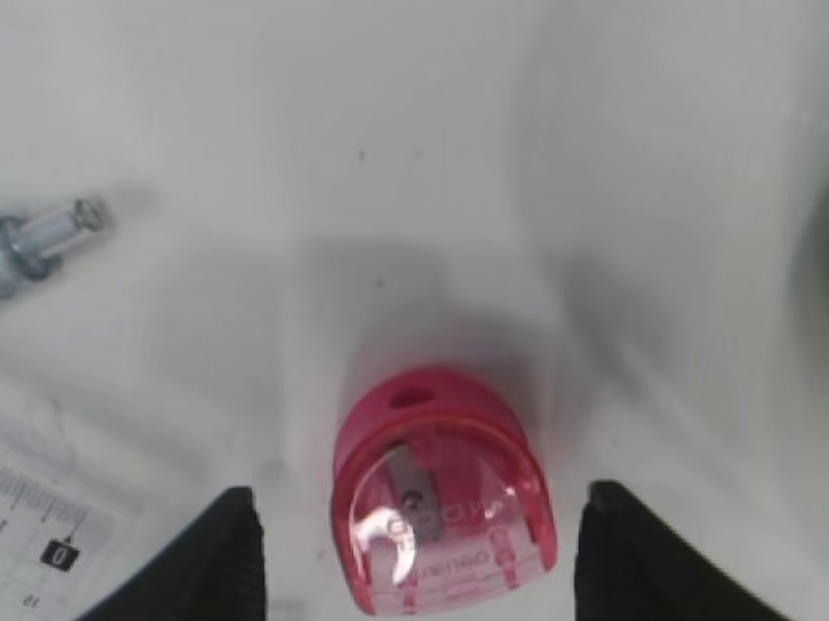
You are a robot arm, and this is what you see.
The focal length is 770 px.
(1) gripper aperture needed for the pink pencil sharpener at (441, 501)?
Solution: about 34 mm
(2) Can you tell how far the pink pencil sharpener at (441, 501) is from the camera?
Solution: about 124 mm
